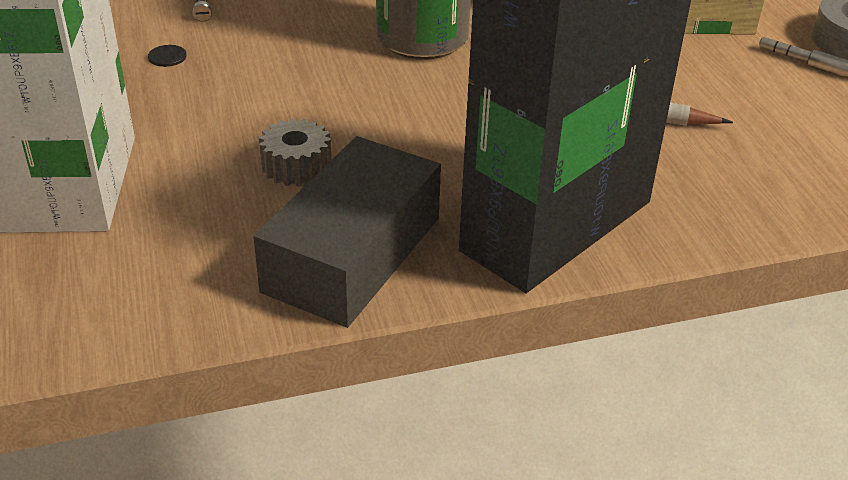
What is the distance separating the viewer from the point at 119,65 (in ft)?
1.622

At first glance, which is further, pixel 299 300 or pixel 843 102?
pixel 843 102

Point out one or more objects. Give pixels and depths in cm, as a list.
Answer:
- coin [167,55]: 58.4 cm
- gear [294,151]: 49.3 cm

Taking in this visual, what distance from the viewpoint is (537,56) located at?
0.376m

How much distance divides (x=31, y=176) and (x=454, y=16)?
24.3cm

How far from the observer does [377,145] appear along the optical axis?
47.2 centimetres

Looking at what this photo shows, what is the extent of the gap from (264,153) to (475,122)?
12.3 centimetres

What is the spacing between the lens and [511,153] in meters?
0.410

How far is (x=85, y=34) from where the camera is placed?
43.5cm

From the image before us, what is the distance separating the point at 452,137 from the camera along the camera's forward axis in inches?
20.96

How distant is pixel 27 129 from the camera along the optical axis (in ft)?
1.419

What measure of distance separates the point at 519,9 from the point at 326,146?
153mm

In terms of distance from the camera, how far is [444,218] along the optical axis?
0.483 meters

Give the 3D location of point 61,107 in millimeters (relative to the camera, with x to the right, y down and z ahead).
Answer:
(-147, -54, 427)

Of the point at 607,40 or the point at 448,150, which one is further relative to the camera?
the point at 448,150

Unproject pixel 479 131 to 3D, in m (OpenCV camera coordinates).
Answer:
(0.022, -0.043, 0.417)

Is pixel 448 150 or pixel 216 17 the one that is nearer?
pixel 448 150

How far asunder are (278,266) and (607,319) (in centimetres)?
14.5
